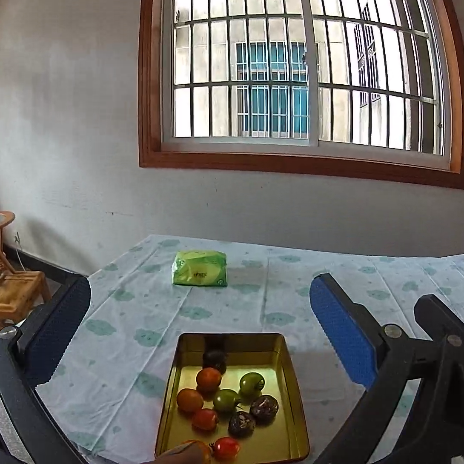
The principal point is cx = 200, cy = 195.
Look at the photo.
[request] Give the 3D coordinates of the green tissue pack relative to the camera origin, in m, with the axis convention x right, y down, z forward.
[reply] (0.007, 0.167, 0.621)
